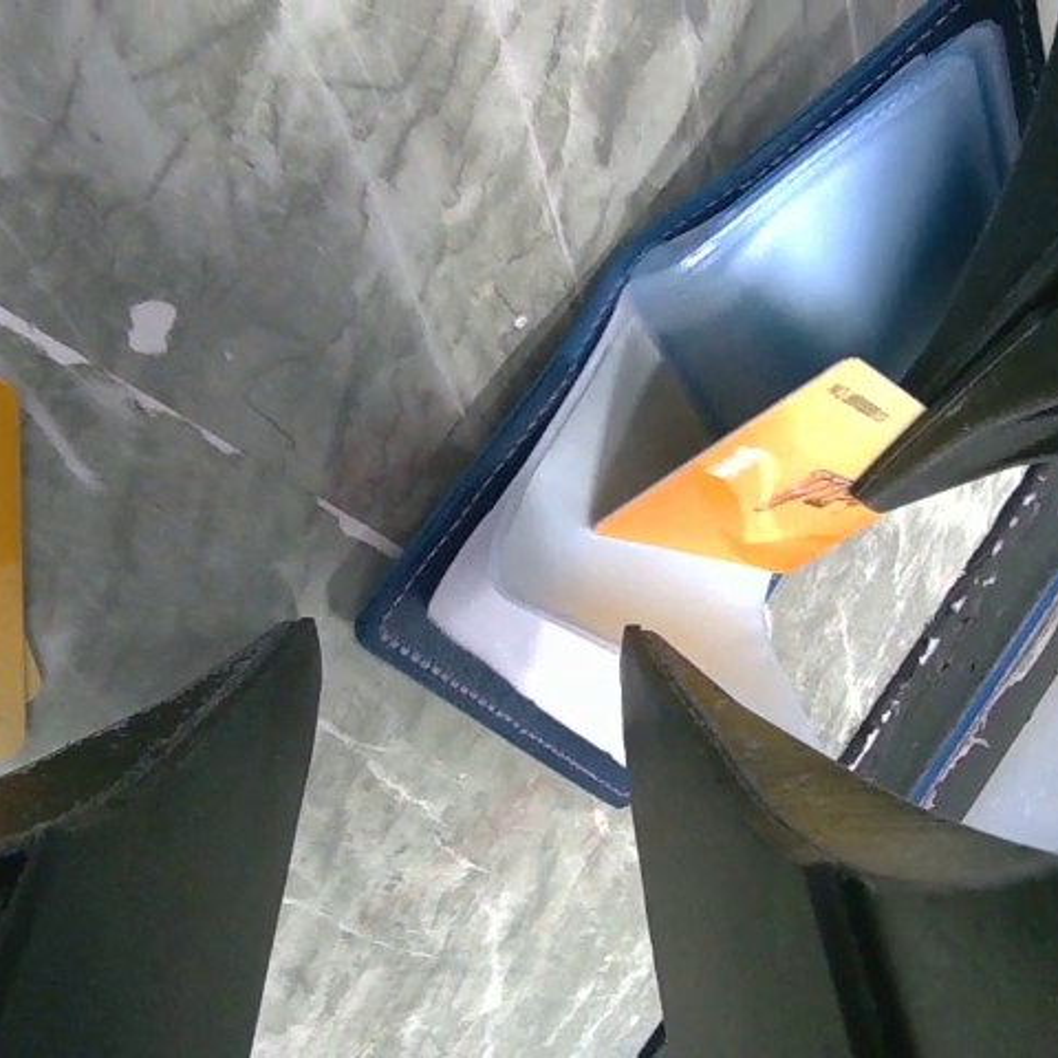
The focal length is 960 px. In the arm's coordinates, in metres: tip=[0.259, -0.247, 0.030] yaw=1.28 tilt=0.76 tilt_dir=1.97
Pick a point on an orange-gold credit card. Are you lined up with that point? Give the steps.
Orange-gold credit card: pixel (759, 508)
Where the gripper would land, going straight down: (406, 599)
Gap right in the image ≈ 0.071 m
Gap up in the image ≈ 0.006 m
Image right, in the arm's axes = (cos(yaw), sin(yaw)) = (cos(1.28), sin(1.28)) = (0.287, 0.958)
Image up, in the arm's axes = (-sin(yaw), cos(yaw)) = (-0.958, 0.287)
Move = gap right × image right + gap up × image up = 0.071 × (0.287, 0.958) + 0.006 × (-0.958, 0.287) = (0.015, 0.070) m
New position = tip + move = (0.259, -0.247) + (0.015, 0.070) = (0.274, -0.177) m
Length of the move = √(0.015² + 0.070²) = 0.072 m
Lined up (within 0.02 m)? 0.072 ≥ 0.02, so no
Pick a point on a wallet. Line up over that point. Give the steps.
Wallet: pixel (792, 276)
Where the gripper would land, going straight down: (406, 599)
Gap right in the image ≈ 0.079 m
Gap up in the image ≈ 0.049 m
Image right, in the arm's axes = (cos(yaw), sin(yaw)) = (cos(1.28), sin(1.28)) = (0.287, 0.958)
Image up, in the arm's axes = (-sin(yaw), cos(yaw)) = (-0.958, 0.287)
Move = gap right × image right + gap up × image up = 0.079 × (0.287, 0.958) + 0.049 × (-0.958, 0.287) = (-0.024, 0.090) m
New position = tip + move = (0.259, -0.247) + (-0.024, 0.090) = (0.235, -0.157) m
Length of the move = √((-0.024)² + 0.090²) = 0.093 m
Lined up to begin with (within 0.02 m)? 0.093 ≥ 0.02, so no
